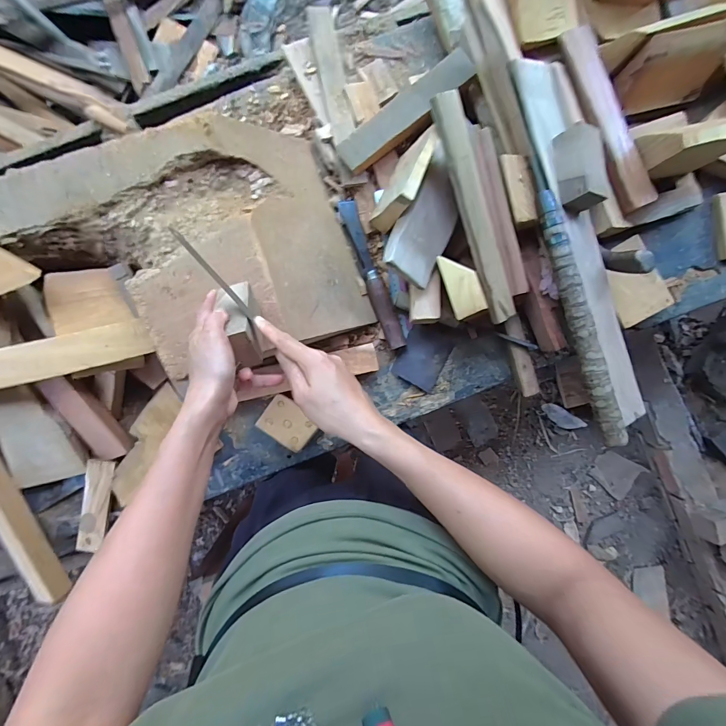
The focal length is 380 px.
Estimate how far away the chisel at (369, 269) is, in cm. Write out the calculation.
Endpoints: (343, 200), (398, 349)
Real span ~ 26.7 cm
Span in pixels = sqrt((398 - 343)**2 + (349 - 200)**2) = 159 px
Depth = focal length * real span / span in pixels = 380 * 26.7 / 159 = 63.8 cm
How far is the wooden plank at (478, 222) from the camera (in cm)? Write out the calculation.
Endpoints: (442, 93), (506, 321)
Real span ~ 33.4 cm
Span in pixels = sqrt((506 - 442)**2 + (321 - 93)**2) = 237 px
Depth = focal length * real span / span in pixels = 380 * 33.4 / 237 = 53.6 cm
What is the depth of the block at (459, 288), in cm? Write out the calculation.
Endpoints: (441, 256), (463, 320)
Real span ~ 10.2 cm
Span in pixels = sqrt((463 - 441)**2 + (320 - 256)**2) = 68 px
Depth = focal length * real span / span in pixels = 380 * 10.2 / 68 = 57.0 cm
